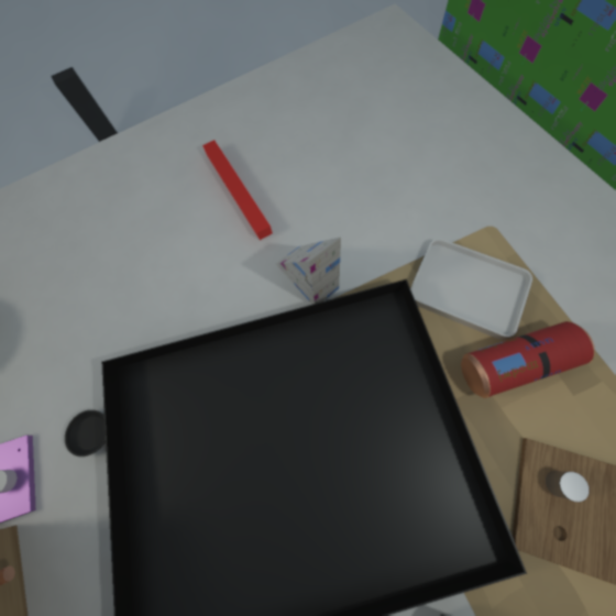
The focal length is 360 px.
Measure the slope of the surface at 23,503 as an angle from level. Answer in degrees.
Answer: 1 deg.
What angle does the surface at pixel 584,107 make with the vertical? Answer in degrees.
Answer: 0 deg.
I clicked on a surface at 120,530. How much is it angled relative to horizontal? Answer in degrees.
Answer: 90 deg.
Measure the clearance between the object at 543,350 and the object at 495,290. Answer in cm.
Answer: 0.7 cm.
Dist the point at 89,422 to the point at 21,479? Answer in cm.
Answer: 9.2 cm.
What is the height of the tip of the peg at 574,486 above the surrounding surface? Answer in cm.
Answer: 2.8 cm.
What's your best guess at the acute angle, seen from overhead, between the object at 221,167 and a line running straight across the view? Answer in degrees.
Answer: 60 deg.
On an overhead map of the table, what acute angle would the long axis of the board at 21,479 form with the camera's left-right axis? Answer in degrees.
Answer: 71 deg.
